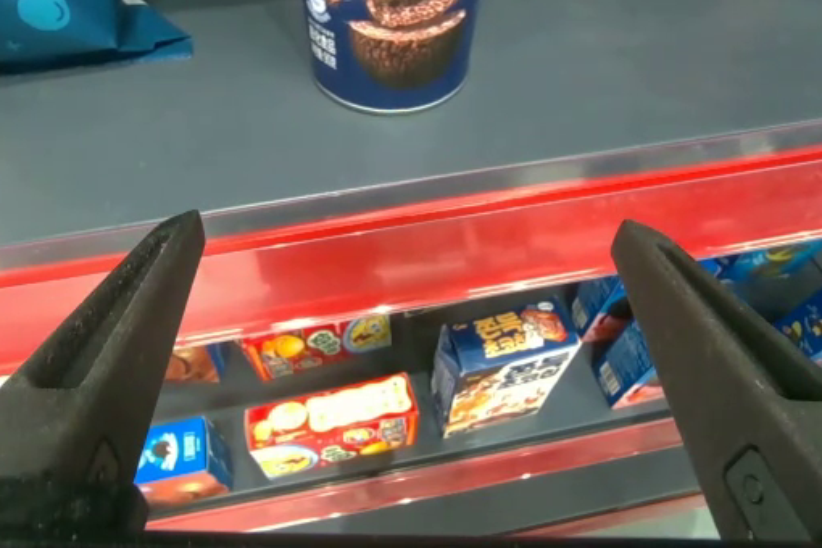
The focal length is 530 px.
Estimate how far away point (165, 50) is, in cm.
23.2
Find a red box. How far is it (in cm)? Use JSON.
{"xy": [313, 429], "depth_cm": 45.4}
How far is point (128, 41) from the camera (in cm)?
22.9
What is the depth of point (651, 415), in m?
0.537
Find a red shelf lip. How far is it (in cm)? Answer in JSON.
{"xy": [427, 482], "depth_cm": 52.0}
